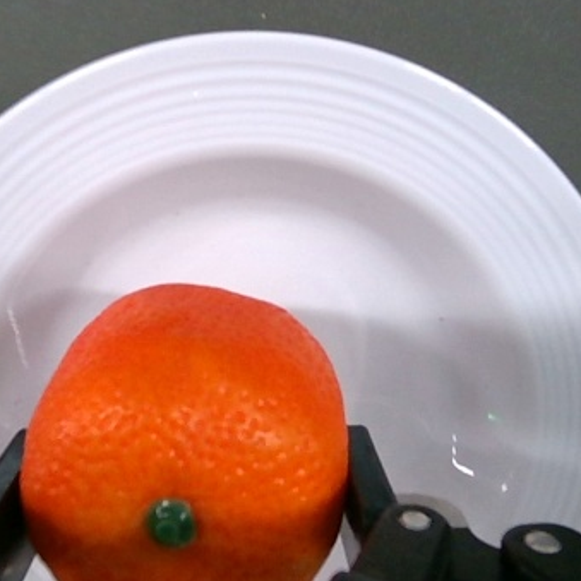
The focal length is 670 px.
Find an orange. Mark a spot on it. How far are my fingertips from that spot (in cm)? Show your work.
Where the fingertips would meet: pixel (194, 484), depth ≈ 16.4 cm
Orange: pixel (182, 458), depth ≈ 11.7 cm
Forward = object depth - fingertip depth = 11.7 - 16.4 = -4.7 cm
Right of the fingertips ≈ 0.1 cm
Down from the fingertips ≈ -2.3 cm
Straight-line distance = √(forward² + right² + down²) = √((-4.7)² + 0.1² + (-2.3)²) = 5.2 cm
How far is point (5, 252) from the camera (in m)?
0.190
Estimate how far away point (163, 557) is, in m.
0.118
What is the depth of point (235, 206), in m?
0.199
